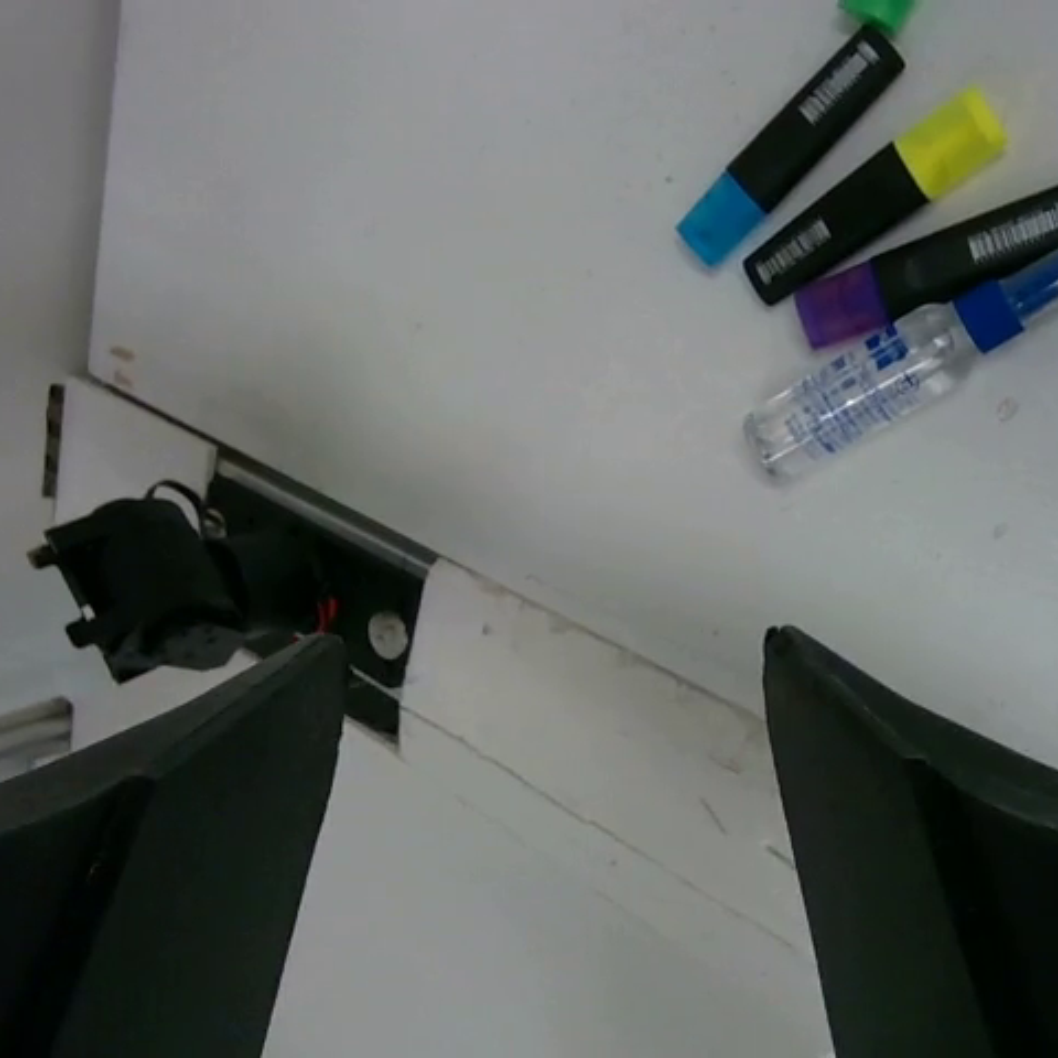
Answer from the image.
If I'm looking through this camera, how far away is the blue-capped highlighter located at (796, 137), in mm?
Roughly 342mm.
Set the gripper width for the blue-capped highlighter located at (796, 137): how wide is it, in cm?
It's about 2.5cm across.
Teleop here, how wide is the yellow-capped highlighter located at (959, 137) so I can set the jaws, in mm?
The yellow-capped highlighter located at (959, 137): about 25mm.
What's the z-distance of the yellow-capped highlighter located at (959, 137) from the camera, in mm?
The depth is 309mm.
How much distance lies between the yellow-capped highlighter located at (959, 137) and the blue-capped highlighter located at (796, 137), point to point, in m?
Approximately 0.062m.
